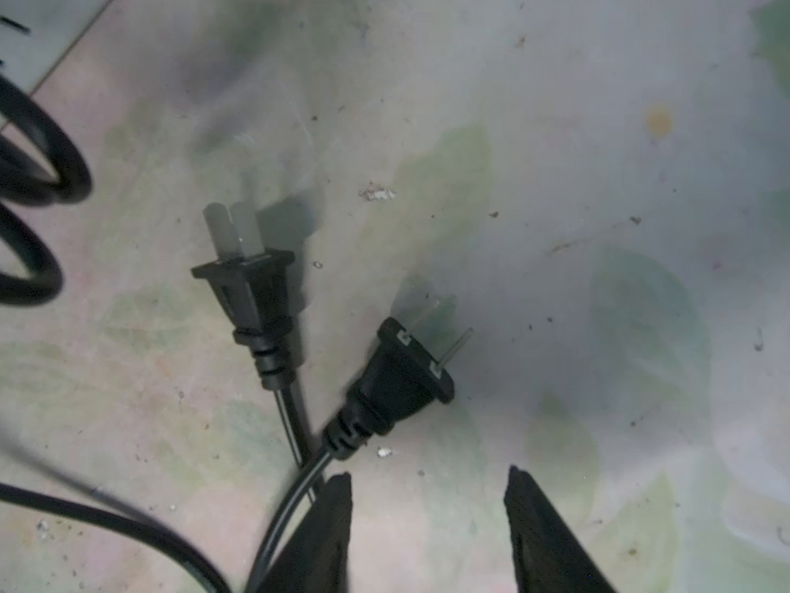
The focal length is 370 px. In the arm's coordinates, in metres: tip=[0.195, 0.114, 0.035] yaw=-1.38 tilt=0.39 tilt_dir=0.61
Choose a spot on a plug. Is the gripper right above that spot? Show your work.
Plug: pixel (403, 381)
Where the gripper would land: (433, 434)
Offset right in the picture ≈ -0.007 m
Offset up in the picture ≈ 0.020 m
Picture right, in the arm's axes = (cos(yaw), sin(yaw)) = (cos(-1.38), sin(-1.38)) = (0.190, -0.982)
Picture up, in the arm's axes = (-sin(yaw), cos(yaw)) = (0.982, 0.190)
Move = offset right × picture right + offset up × picture up = -0.007 × (0.190, -0.982) + 0.020 × (0.982, 0.190) = (0.018, 0.011) m
Goal = tip + move = (0.195, 0.114) + (0.018, 0.011) = (0.213, 0.125) m
Distance to move = √(0.018² + 0.011²) = 0.021 m
Lined up (within 0.02 m)? 0.021 ≥ 0.02, so no
